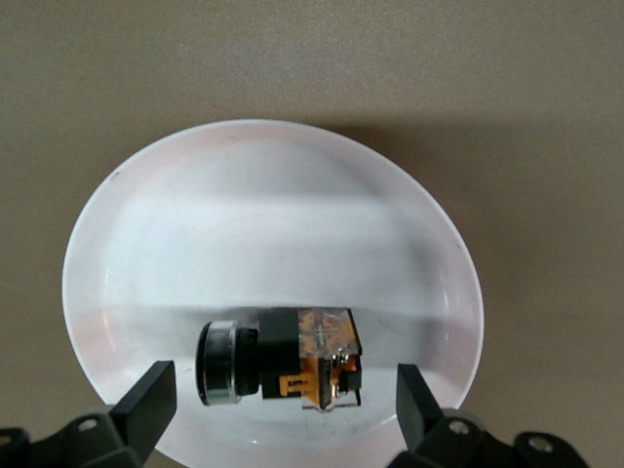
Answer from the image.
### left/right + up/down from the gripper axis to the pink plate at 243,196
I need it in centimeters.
The gripper should go 2.0 cm left and 7.6 cm up.

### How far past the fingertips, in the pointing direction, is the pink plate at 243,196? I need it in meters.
0.009 m along the approach axis.

